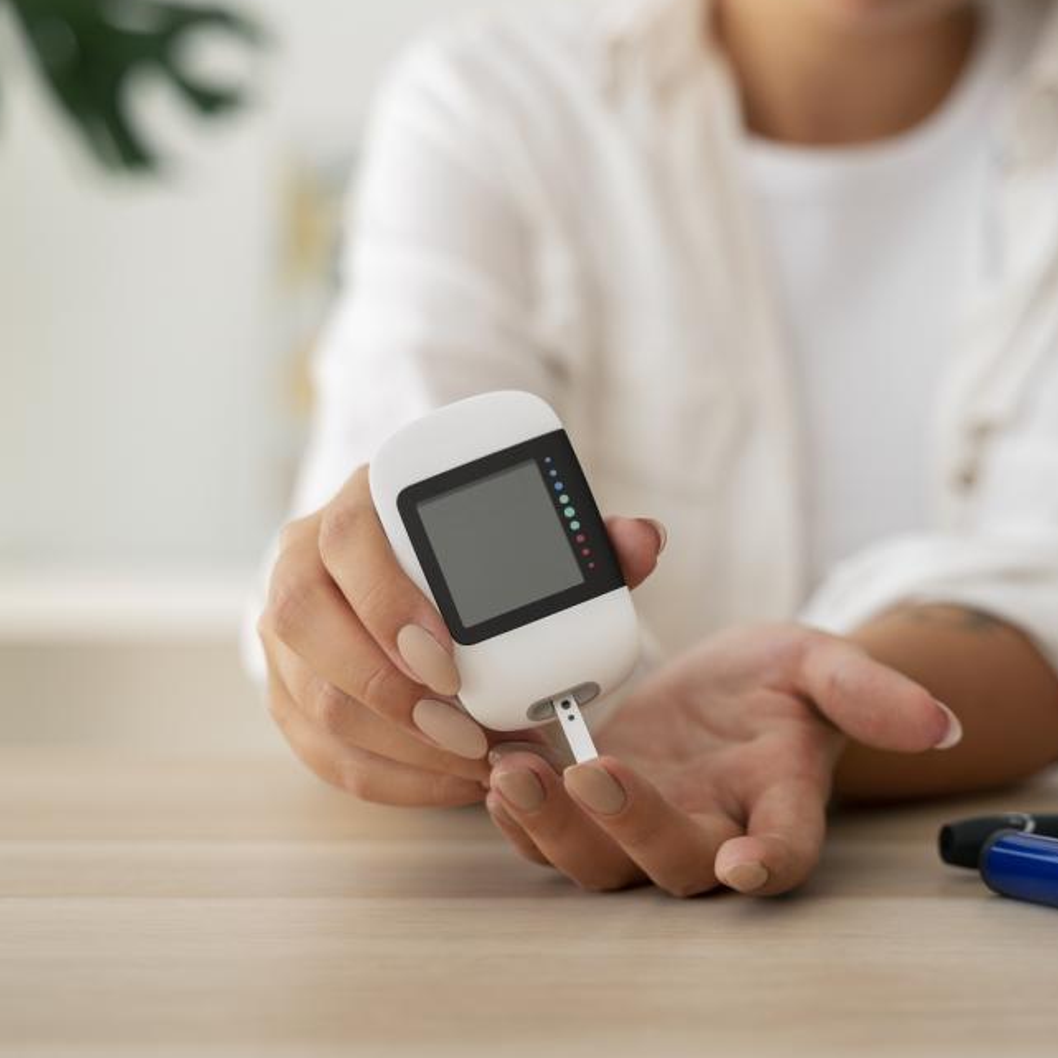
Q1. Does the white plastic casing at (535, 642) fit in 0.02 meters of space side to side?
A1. nope

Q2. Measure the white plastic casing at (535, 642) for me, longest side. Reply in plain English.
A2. Along its longest axis, the white plastic casing at (535, 642) measures 0.090 meters.

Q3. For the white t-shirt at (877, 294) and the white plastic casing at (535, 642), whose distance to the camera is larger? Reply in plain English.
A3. Comparing the white plastic casing at (535, 642) and the white t-shirt at (877, 294), the more distant object is the white t-shirt.

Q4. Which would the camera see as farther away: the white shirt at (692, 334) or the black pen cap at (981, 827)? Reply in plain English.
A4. In terms of distance to the camera, between the white shirt at (692, 334) and the black pen cap at (981, 827) the larger belongs to the white shirt.

